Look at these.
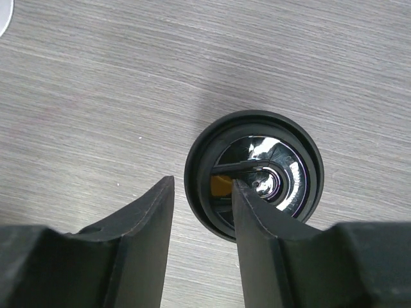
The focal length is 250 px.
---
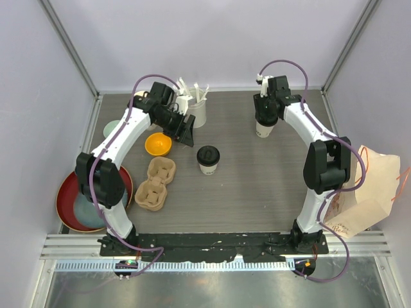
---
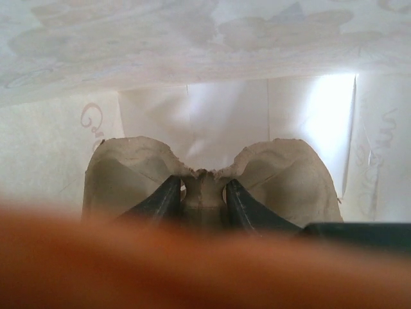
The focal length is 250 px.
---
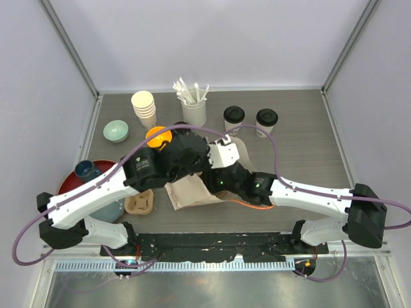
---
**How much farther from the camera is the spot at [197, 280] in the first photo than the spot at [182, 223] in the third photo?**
16.5 cm

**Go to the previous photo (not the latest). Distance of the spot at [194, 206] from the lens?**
13.1 cm

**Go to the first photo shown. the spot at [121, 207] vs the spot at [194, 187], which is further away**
the spot at [121, 207]

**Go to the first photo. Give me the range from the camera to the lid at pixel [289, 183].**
15.7 cm

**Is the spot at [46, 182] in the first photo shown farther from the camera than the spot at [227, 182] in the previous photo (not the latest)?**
yes

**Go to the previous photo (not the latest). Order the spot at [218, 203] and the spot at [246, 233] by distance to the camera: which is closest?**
the spot at [246, 233]

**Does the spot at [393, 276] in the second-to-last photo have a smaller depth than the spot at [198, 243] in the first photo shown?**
yes

